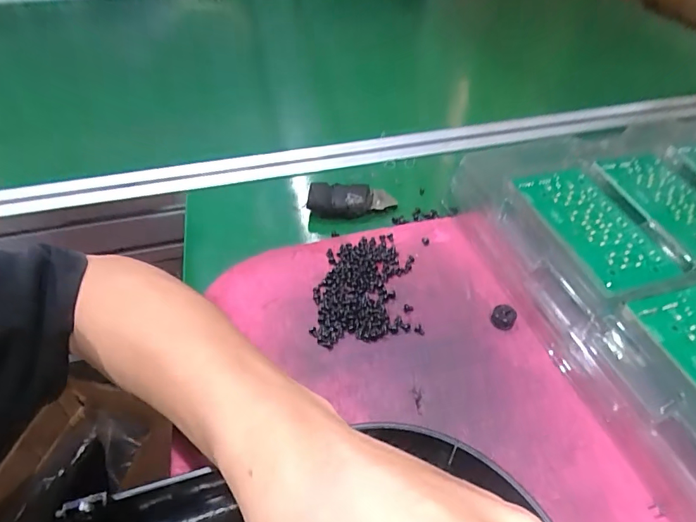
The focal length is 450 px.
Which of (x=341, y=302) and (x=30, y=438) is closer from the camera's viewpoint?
(x=341, y=302)

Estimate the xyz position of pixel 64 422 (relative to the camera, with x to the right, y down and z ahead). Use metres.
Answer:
(-0.547, 0.311, 0.862)

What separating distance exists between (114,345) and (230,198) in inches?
7.55

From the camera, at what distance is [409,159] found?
0.424 m

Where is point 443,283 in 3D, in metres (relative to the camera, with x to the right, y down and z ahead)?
(0.066, 0.016, 0.308)

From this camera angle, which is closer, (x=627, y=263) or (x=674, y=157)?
(x=627, y=263)

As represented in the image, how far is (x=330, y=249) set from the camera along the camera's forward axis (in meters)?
0.327

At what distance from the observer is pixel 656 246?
0.913 ft

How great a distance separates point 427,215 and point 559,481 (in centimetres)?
20.7

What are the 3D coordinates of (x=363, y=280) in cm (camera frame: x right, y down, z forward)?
(1.0, 1.3, 30.6)

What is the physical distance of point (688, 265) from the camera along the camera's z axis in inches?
10.57

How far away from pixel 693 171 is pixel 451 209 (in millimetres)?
175

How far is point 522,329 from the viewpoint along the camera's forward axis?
28.2cm

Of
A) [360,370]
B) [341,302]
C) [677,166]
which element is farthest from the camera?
[677,166]

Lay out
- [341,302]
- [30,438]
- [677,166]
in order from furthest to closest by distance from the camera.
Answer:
[30,438], [677,166], [341,302]

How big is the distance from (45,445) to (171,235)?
689 mm

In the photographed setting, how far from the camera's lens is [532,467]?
0.225 m

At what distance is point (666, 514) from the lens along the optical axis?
211mm

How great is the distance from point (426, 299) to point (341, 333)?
0.210 ft

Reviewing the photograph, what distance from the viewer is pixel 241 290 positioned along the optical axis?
0.304m

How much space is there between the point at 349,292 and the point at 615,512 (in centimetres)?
18.2

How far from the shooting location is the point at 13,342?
9.33 inches

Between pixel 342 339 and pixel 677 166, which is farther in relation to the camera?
pixel 677 166
